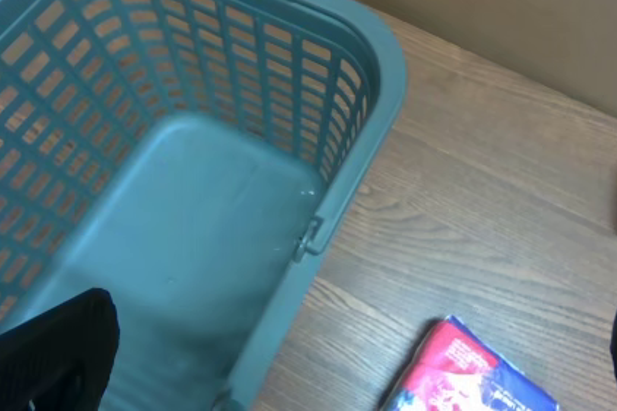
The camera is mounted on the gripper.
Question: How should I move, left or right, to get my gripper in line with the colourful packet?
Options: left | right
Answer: right

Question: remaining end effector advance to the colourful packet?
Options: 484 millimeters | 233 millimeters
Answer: 233 millimeters

